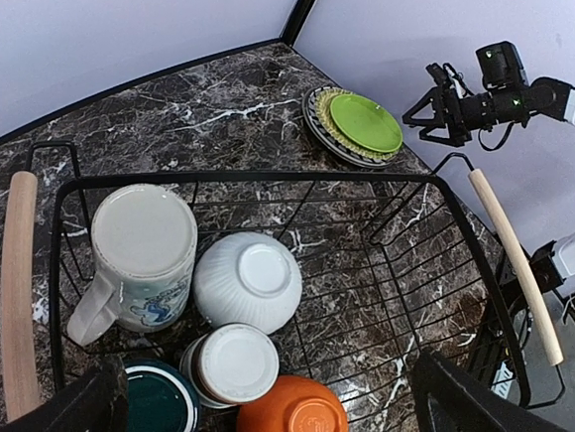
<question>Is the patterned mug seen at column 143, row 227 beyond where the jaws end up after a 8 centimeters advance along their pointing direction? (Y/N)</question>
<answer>Y</answer>
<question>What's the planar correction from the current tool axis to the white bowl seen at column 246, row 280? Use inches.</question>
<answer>The in-plane displacement from the gripper axis to the white bowl seen at column 246, row 280 amounts to 0.7 inches to the left and 4.3 inches down.</answer>
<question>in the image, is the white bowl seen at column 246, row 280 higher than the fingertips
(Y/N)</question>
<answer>Y.</answer>
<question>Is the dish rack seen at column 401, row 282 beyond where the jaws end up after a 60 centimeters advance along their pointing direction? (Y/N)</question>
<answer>N</answer>
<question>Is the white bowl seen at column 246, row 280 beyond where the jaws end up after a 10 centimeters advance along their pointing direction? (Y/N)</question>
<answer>Y</answer>
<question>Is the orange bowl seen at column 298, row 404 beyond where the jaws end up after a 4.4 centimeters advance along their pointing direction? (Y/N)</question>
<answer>Y</answer>
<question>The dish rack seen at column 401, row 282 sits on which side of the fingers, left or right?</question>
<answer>The answer is right.</answer>
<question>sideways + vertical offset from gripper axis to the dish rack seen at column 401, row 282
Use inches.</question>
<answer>Aligning the claw with the dish rack seen at column 401, row 282 in the gripper's frame takes 8.1 inches to the right and 9.0 inches down.</answer>
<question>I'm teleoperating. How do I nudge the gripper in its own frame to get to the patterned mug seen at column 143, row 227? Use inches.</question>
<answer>It's 3.3 inches to the left, 0.9 inches down and 5.1 inches forward in the gripper's frame.</answer>
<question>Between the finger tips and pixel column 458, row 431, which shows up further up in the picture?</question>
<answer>The finger tips are further up in the picture.</answer>
